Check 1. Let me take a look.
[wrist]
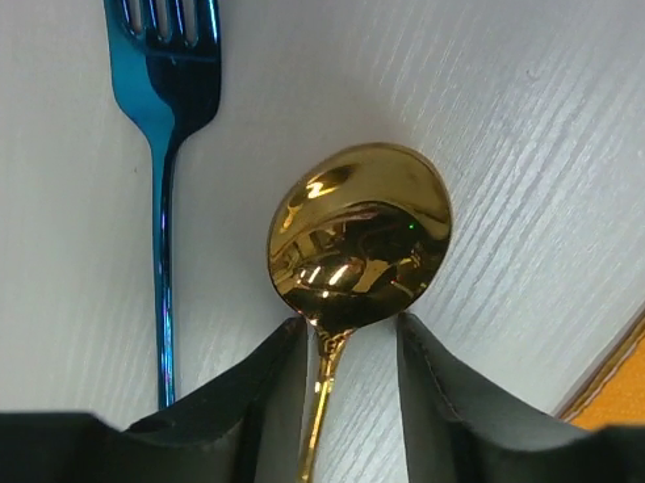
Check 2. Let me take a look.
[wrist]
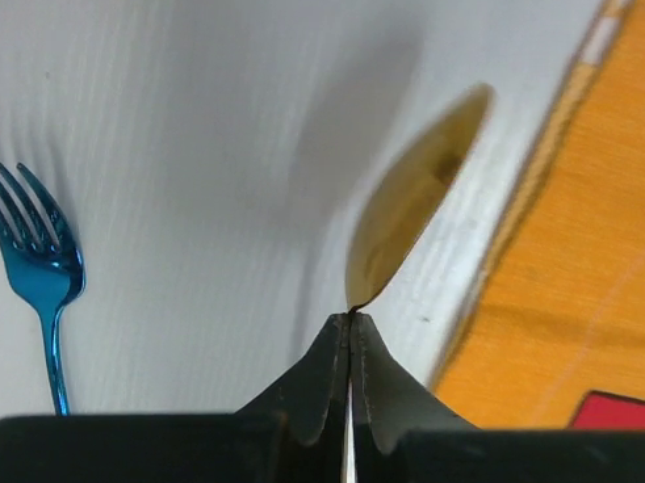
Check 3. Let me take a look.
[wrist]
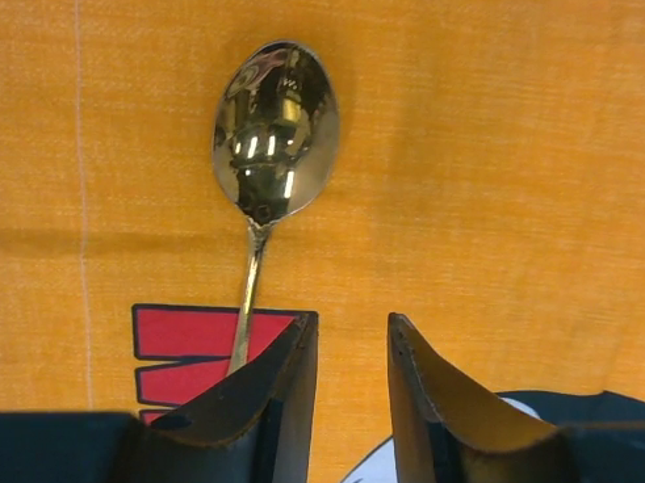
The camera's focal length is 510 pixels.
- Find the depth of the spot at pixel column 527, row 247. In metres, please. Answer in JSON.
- {"answer_m": 0.208}
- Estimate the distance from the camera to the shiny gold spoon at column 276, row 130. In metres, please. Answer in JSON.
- {"answer_m": 0.162}
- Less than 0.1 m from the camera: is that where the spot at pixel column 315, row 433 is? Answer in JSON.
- {"answer": false}
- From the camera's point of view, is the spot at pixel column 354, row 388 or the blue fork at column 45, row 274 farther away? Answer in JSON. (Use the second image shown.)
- {"answer": "blue fork at column 45, row 274"}
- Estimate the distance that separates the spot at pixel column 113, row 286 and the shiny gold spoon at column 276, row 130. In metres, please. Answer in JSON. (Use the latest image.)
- {"answer_m": 0.093}
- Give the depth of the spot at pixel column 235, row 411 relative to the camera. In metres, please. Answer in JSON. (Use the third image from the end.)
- {"answer_m": 0.079}
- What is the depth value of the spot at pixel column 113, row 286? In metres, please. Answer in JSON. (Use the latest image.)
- {"answer_m": 0.201}
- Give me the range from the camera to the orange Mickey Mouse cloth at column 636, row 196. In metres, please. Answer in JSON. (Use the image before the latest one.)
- {"answer_m": 0.167}
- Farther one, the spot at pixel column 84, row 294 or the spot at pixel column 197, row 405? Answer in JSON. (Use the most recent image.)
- {"answer": "spot at pixel column 84, row 294"}
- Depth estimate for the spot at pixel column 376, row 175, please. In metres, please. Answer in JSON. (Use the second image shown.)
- {"answer_m": 0.162}
